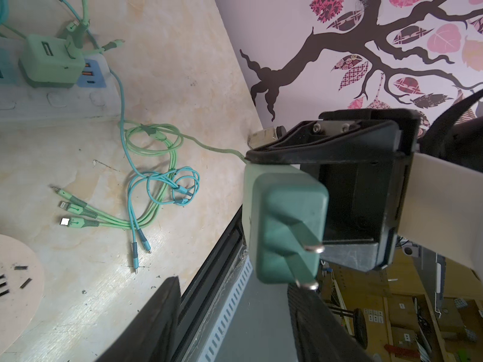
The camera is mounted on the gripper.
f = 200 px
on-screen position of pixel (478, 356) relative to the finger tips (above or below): Below.
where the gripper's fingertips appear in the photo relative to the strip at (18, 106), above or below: Below.
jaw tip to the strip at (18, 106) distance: 25.4 cm.
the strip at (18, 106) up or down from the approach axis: Up.
